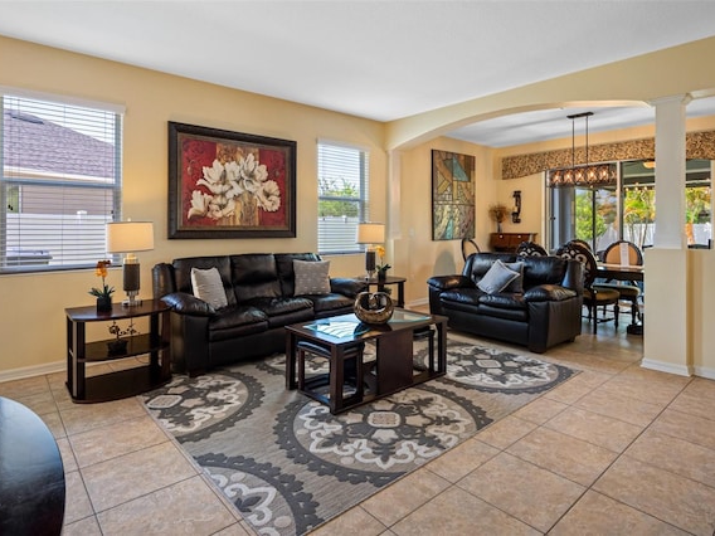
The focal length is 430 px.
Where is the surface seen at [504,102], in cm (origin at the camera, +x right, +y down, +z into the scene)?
(164, -185, 481)

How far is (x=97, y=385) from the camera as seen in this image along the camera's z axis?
11.3 ft

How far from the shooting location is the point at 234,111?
4.86m

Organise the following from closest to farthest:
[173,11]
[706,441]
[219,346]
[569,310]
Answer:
[706,441], [173,11], [219,346], [569,310]

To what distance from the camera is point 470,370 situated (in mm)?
3776

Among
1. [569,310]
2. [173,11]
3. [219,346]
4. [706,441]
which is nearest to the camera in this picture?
[706,441]

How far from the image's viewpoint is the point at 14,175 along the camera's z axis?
3.62 metres

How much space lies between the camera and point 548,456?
236 centimetres

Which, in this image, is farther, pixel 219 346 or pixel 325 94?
pixel 325 94

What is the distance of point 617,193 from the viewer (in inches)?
277

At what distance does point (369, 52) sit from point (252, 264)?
2429 mm

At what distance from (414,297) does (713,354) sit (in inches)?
151

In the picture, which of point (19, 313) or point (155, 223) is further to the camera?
point (155, 223)

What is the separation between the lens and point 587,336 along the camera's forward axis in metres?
5.02

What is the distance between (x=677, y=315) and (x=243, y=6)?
4.29 meters

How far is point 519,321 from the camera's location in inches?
174

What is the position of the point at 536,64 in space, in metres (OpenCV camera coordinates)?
(1.69, -1.91, 4.05)

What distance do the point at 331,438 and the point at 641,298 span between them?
584cm

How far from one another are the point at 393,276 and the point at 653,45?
153 inches

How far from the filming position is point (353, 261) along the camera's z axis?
6.08m

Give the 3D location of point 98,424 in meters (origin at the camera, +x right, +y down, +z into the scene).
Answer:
(-1.66, 1.00, 2.81)

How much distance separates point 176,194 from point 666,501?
4.47 meters

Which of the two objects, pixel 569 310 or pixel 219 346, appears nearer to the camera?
pixel 219 346
